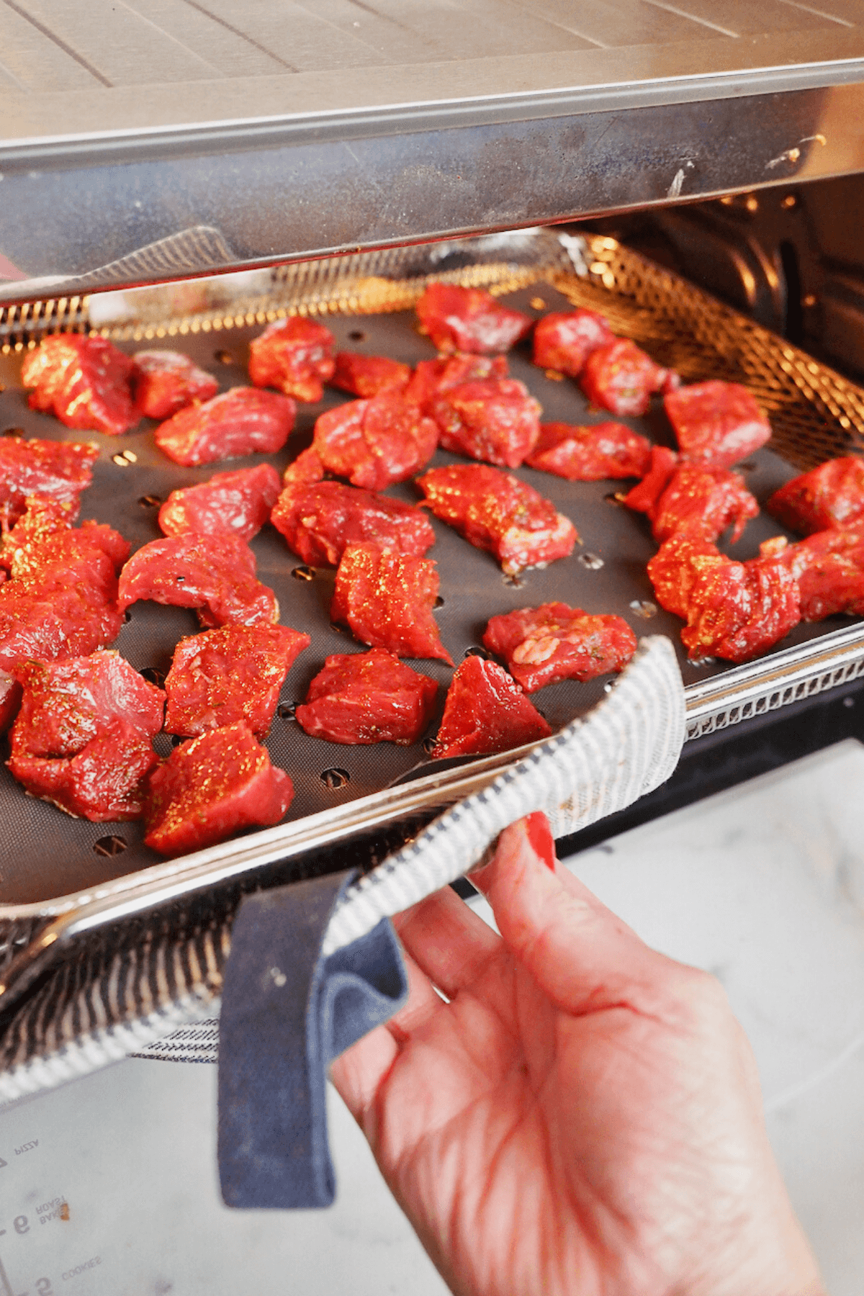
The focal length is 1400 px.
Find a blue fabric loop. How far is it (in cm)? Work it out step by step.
Location: (293, 1040)
Opposite edges: (259, 1205), (329, 874)
Span in the image = √((329 - 259)² + (1205 - 874)²) = 338 px
Real span ≈ 9.0 cm
Depth = focal length × real span / span in the image = 1400 × 9.0 / 338 = 37.3 cm
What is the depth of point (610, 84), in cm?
45.6
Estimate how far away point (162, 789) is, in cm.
49.8
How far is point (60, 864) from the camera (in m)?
0.480
